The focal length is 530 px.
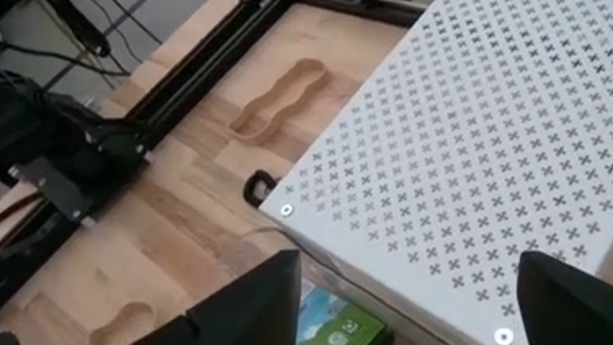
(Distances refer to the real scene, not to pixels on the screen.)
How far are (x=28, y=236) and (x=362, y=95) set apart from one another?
50.3cm

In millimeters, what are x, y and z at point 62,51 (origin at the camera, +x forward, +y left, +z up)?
(3020, 1312, 656)

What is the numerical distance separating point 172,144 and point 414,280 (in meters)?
0.483

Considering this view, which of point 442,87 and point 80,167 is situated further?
point 80,167

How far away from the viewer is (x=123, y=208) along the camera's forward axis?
2.225ft

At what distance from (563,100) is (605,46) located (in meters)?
0.055

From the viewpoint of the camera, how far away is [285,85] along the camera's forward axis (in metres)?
0.685

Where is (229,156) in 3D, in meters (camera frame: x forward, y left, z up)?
(0.653, 0.091, 0.019)

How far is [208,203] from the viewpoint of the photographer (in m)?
0.620

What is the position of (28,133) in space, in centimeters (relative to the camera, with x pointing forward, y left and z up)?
(60.1, 29.7, 4.2)

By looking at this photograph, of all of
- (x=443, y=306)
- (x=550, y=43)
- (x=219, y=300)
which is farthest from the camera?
(x=550, y=43)

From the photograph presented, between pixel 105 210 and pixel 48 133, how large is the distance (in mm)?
120

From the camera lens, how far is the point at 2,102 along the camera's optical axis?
22.78 inches

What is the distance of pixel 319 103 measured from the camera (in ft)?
2.107

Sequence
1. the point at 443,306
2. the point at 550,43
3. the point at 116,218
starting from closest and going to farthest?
the point at 443,306 < the point at 550,43 < the point at 116,218

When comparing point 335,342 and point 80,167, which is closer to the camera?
point 335,342

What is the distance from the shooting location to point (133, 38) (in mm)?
2909

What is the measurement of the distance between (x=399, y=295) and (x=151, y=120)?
529mm

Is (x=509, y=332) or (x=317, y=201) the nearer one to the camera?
(x=509, y=332)

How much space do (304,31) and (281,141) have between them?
7.65 inches

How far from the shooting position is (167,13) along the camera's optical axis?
292.8cm

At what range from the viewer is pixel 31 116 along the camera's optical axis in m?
0.594

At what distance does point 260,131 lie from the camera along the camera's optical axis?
645 mm
